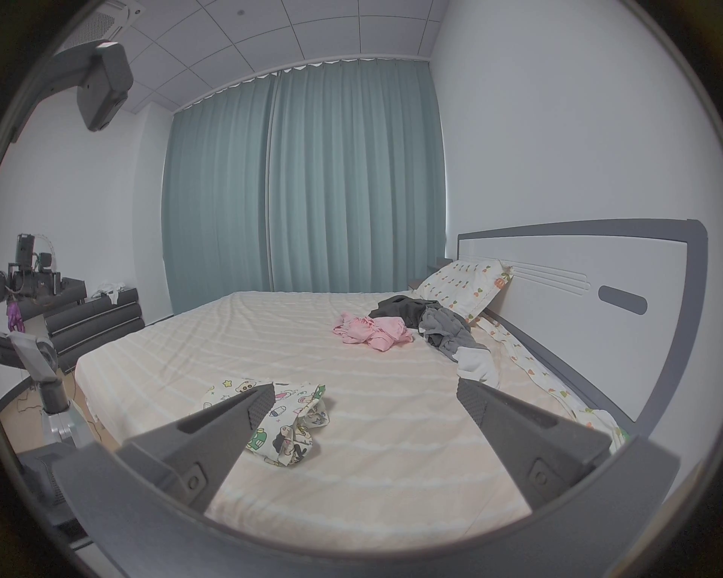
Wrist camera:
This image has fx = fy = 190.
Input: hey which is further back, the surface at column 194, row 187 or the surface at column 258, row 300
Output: The surface at column 194, row 187.
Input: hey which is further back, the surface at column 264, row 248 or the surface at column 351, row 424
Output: The surface at column 264, row 248.
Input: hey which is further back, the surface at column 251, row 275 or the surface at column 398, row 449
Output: The surface at column 251, row 275.
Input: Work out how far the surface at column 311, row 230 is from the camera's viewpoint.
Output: Roughly 1.74 m.
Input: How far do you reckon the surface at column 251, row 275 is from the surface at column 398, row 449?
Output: Roughly 1.98 m.
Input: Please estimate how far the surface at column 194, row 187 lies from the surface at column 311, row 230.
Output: Roughly 1.60 m.
